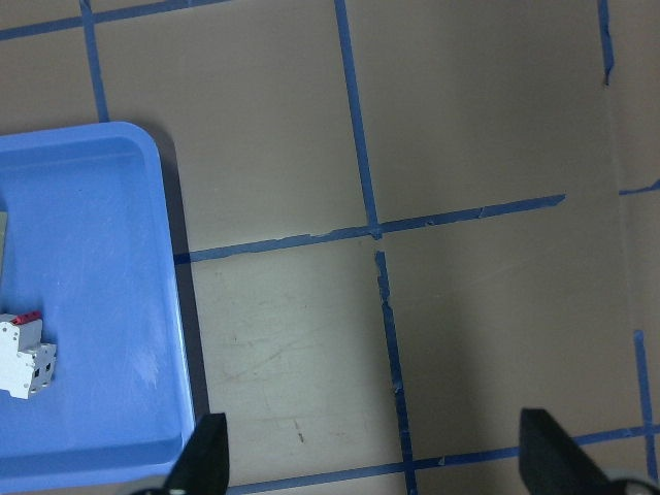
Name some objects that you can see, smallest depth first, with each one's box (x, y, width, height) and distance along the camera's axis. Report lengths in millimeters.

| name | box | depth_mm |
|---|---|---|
| white toy block | [0, 314, 57, 85] | 437 |
| blue plastic tray | [0, 123, 194, 369] | 462 |

